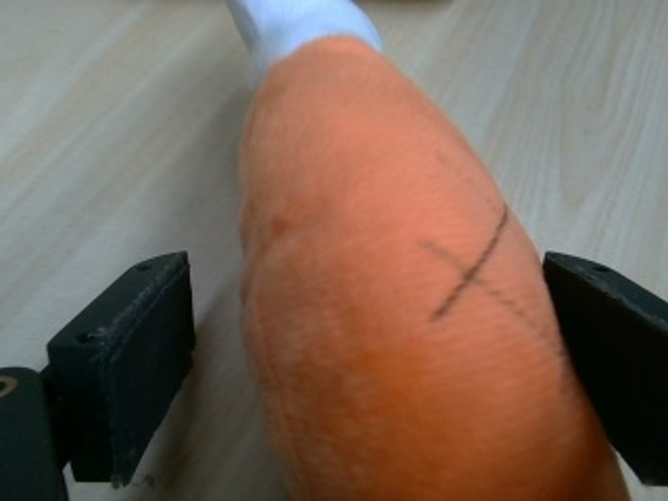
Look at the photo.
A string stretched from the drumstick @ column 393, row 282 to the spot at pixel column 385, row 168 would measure 2cm.
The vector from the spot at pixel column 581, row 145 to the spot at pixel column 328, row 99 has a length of 13cm.
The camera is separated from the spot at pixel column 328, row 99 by 8cm.
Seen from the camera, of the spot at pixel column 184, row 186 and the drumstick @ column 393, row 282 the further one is the spot at pixel column 184, row 186.
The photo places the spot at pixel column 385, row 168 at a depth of 8cm.
